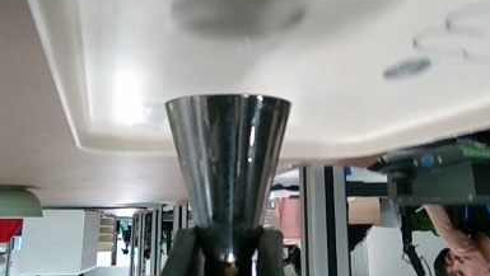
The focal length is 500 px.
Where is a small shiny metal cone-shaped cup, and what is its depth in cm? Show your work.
Location: (227, 136)
Opposite edges: (228, 96), (233, 261)
Size in pixels = √((233 − 228)² + (261 − 96)²) = 165 px
True size ≈ 4.8 cm
Depth = focal length × true size ÷ size in pixels = 500 × 4.8 ÷ 165 = 14.5 cm
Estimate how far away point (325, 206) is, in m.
0.545
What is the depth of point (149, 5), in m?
0.143
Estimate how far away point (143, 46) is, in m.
0.178
